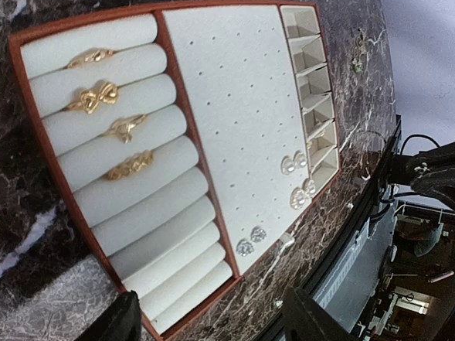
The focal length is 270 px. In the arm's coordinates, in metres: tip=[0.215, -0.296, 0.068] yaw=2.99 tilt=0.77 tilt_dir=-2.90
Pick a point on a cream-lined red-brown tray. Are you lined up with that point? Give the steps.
Cream-lined red-brown tray: at (225, 77)
Going straight down, the gripper lands at: (166, 271)
Gap right in the picture ≈ 0.037 m
Gap up in the picture ≈ 0.090 m
Picture right, in the arm's axes = (cos(yaw), sin(yaw)) = (cos(2.99), sin(2.99)) = (-0.989, 0.151)
Picture up, in the arm's axes = (-sin(yaw), cos(yaw)) = (-0.151, -0.989)
Move = gap right × picture right + gap up × picture up = 0.037 × (-0.989, 0.151) + 0.090 × (-0.151, -0.989) = (-0.050, -0.083) m
Goal = tip + move = (0.215, -0.296) + (-0.050, -0.083) = (0.165, -0.379) m
Distance to move = √((-0.050)² + (-0.083)²) = 0.097 m
Lined up (within 0.02 m)? 0.097 ≥ 0.02, so no
